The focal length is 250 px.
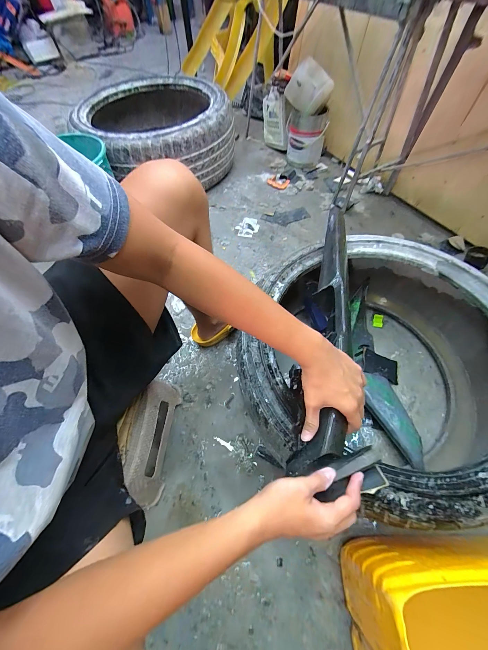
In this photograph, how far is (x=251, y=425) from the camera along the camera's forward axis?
617 millimetres

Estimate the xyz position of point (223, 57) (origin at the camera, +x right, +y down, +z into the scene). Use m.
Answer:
(-0.090, -1.192, 1.100)

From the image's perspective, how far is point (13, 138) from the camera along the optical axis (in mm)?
155

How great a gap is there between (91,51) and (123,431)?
2.656 m

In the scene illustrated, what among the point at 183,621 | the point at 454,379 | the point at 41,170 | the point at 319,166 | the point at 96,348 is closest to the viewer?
the point at 41,170

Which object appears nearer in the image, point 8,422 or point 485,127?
point 8,422

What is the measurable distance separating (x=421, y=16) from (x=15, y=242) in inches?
36.65

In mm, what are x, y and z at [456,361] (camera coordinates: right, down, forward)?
(559, 97, 648)

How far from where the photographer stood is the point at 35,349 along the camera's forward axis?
0.211m

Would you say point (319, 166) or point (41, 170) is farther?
point (319, 166)

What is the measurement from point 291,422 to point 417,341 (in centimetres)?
53.0

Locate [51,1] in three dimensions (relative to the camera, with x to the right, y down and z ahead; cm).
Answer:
(-126.1, -212.3, 161.9)

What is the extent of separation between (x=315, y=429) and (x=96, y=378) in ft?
1.073

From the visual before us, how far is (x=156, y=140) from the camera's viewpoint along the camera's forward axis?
85.0 centimetres

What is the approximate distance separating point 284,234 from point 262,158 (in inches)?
21.43

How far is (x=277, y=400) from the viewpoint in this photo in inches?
16.68

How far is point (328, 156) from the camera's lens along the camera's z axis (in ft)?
3.958

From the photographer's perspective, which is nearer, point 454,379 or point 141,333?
point 141,333

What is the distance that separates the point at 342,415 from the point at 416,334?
52.9 centimetres

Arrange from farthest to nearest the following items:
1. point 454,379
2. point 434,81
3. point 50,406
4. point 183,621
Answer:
point 434,81 > point 454,379 > point 183,621 > point 50,406

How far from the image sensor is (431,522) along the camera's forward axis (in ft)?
1.117

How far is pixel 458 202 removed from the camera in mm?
892

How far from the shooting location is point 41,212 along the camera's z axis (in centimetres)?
17.8
